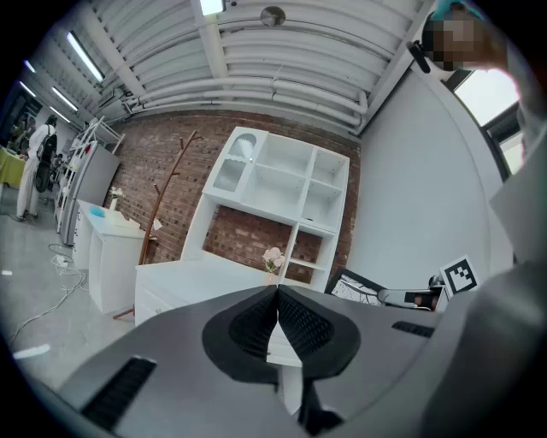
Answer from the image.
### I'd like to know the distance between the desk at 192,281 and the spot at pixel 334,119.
201.9 centimetres

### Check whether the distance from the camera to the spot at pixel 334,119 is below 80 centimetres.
no

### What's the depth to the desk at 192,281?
58.8 centimetres

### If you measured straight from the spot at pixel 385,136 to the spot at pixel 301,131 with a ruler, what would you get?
92.5 centimetres

